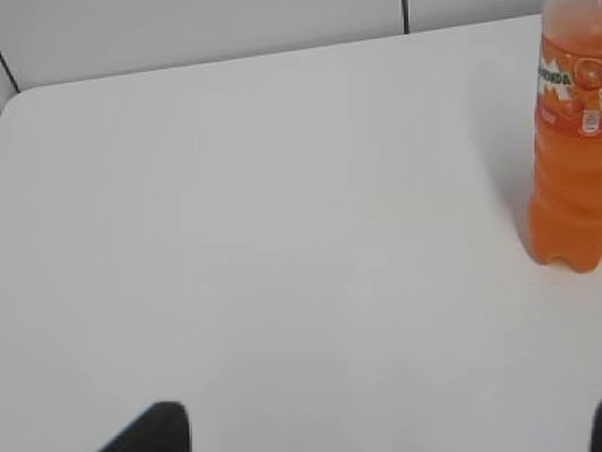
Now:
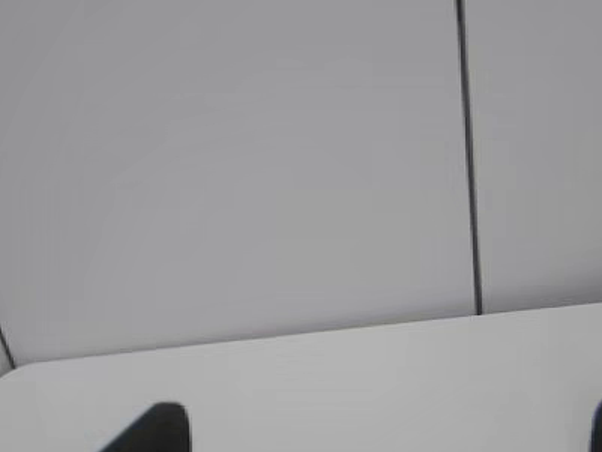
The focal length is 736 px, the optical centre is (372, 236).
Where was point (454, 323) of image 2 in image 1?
[385, 41]
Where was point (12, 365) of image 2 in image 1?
[17, 89]
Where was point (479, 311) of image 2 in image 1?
[406, 31]
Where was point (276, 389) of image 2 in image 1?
[243, 95]
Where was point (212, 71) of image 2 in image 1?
out of view
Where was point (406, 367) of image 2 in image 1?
[346, 74]
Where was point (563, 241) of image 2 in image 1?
out of view
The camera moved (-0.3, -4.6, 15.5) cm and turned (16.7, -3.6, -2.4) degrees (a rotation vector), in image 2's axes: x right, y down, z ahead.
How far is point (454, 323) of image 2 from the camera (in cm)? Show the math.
In image 1: (385, 41)
Lens distortion: small
Corrected for the turn = (385, 41) rotated by (-16.7, 3.6, 2.4) degrees = (434, 261)
Disparity in y = 261 - 323 = -62 px
Pixels from centre = 261 - 236 = 25 px
Depth = (focal length * move down - pixels from centre * move ahead) / disparity = (736 * (-4.6) - 25 * 15.5) / (-62) = (-3385.6 - 387.5) / (-62) = -3773.1 / (-62) = 60.9 cm
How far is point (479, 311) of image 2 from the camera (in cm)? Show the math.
In image 1: (406, 31)
Lens distortion: small
Corrected for the turn = (406, 31) rotated by (-16.7, 3.6, 2.4) degrees = (455, 253)
Disparity in y = 253 - 311 = -58 px
Pixels from centre = 253 - 236 = 17 px
Depth = (focal length * move down - pixels from centre * move ahead) / disparity = (736 * (-4.6) - 17 * 15.5) / (-58) = (-3385.6 - 263.5) / (-58) = -3649.1 / (-58) = 62.9 cm
